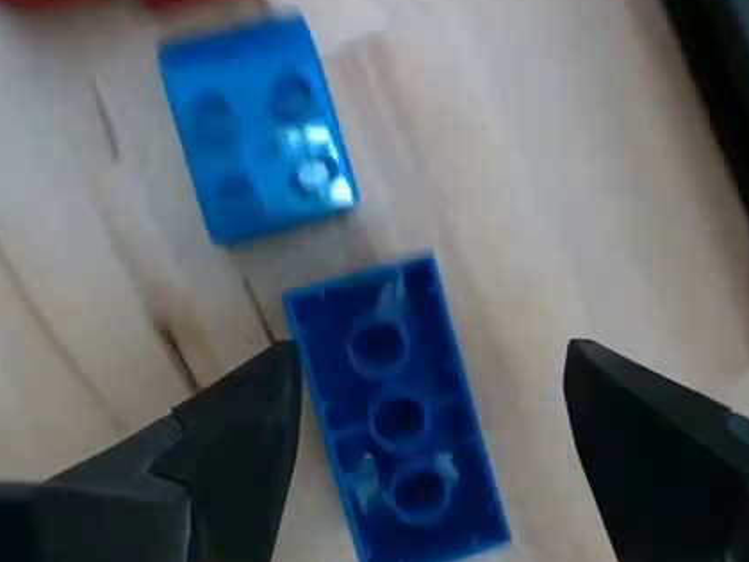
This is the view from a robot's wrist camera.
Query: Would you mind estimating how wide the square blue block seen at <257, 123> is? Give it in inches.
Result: 1.2 inches
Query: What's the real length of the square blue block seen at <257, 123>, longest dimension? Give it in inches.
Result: 1.7 inches
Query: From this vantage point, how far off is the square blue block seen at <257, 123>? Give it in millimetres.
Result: 115 millimetres
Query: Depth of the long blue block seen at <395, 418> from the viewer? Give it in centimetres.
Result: 11.5 centimetres
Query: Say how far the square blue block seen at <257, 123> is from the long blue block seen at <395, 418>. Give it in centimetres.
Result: 6.5 centimetres
